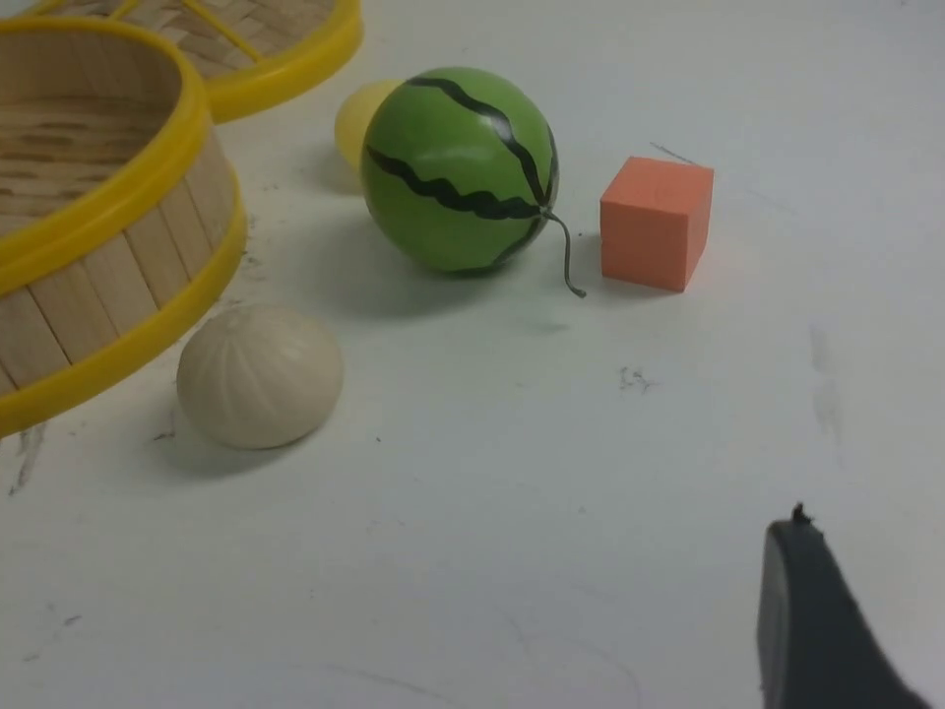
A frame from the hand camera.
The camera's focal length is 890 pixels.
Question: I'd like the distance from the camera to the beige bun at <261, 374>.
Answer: ~28.1 centimeters.

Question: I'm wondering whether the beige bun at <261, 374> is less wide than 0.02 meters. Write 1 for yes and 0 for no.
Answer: 0

